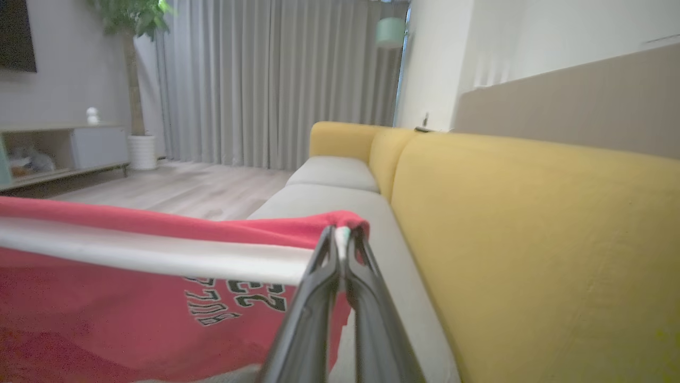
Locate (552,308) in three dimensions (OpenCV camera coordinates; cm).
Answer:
(27.0, 12.2, 32.4)

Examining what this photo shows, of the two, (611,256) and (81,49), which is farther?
(81,49)

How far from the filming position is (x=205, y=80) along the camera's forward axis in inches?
124.82

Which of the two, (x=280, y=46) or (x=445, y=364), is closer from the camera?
(x=445, y=364)

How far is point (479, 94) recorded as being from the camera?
1210 mm

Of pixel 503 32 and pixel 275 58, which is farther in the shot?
pixel 275 58

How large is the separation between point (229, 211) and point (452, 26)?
1.874 metres

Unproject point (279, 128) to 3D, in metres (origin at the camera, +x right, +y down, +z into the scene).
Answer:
(-0.775, -1.077, 3.344)

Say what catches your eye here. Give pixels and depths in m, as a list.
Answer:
- yellow backrest (532,240): 0.367 m
- low cabinet (64,149): 1.904 m
- potted plant (133,21): 2.381 m

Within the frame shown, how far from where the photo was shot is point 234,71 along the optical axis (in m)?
3.141

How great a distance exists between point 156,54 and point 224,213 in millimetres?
2656

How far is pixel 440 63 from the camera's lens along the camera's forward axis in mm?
1730

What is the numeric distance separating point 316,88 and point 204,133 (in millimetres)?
1558

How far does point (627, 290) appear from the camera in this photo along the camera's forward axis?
0.272 metres

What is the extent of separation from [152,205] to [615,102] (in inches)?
92.38

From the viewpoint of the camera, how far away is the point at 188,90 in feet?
10.510

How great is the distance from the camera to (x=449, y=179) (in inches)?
26.80

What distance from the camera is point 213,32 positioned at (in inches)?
118.39
